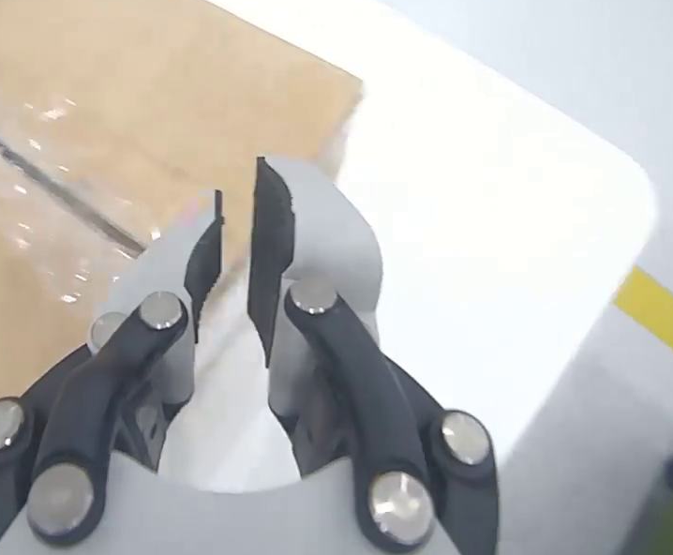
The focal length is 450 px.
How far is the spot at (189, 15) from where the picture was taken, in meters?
0.203
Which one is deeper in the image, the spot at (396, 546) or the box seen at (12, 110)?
box seen at (12, 110)
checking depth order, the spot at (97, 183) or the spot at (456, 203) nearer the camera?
spot at (97, 183)
